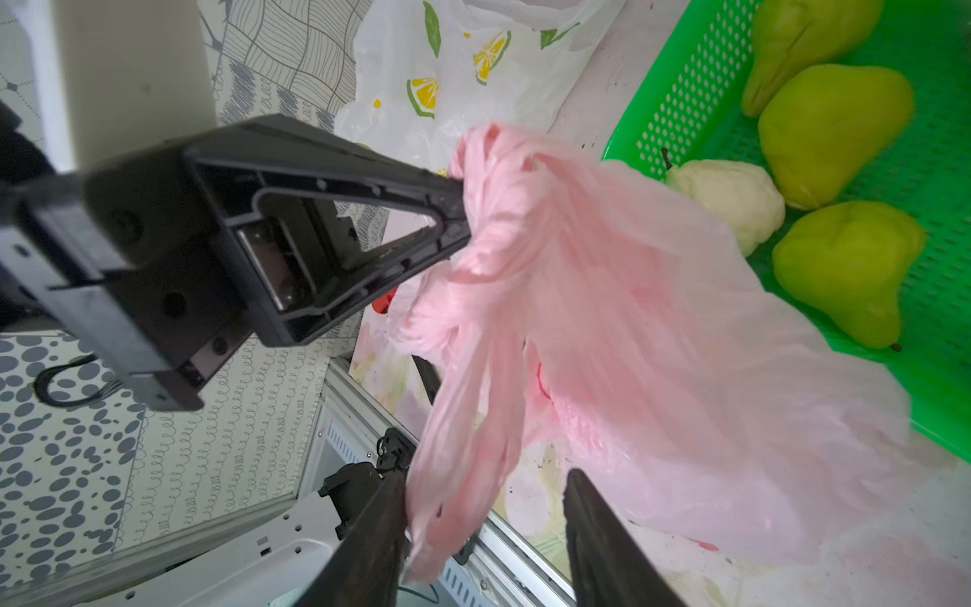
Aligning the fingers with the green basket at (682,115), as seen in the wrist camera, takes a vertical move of 0.088 m up.
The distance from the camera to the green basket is 0.286 m.
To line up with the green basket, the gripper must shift right.
